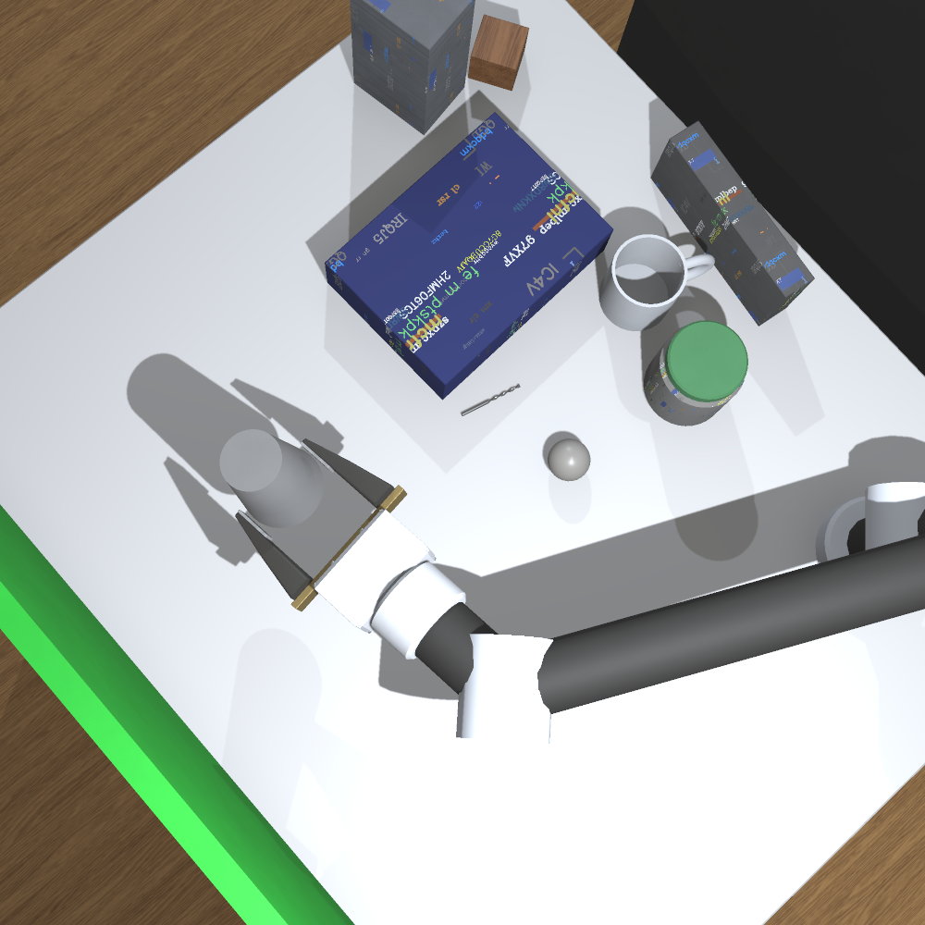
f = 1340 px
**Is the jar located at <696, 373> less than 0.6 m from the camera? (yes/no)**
no

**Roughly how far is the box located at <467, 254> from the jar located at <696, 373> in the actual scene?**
0.24 m

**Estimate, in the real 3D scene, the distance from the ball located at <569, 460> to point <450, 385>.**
0.13 m

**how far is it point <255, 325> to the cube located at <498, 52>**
0.35 m

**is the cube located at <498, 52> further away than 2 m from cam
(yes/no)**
no

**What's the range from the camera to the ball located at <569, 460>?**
1.23 m

